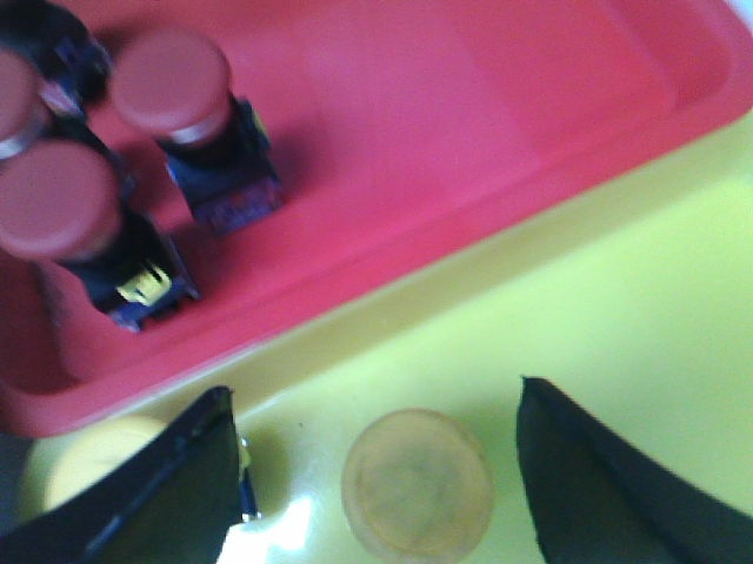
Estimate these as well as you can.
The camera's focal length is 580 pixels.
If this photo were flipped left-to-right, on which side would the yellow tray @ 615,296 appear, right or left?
Left.
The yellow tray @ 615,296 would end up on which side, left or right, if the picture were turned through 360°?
Right.
